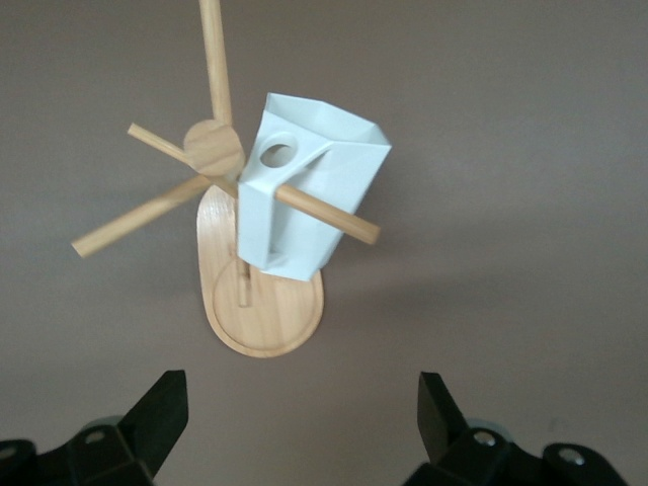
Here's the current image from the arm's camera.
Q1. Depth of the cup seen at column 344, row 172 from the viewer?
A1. The cup seen at column 344, row 172 sits about 19.7 centimetres away.

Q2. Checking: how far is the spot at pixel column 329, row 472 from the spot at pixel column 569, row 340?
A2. Roughly 36.1 centimetres.

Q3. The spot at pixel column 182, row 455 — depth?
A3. Estimated at 46.5 centimetres.

